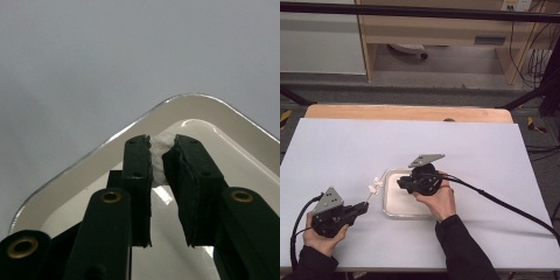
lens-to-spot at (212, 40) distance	22 cm
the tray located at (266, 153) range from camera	14 cm
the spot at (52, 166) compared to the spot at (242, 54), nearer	The spot at (52, 166)
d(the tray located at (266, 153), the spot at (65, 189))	12 cm
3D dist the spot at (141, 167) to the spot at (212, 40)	18 cm
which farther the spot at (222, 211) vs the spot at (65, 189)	The spot at (65, 189)
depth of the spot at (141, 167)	8 cm
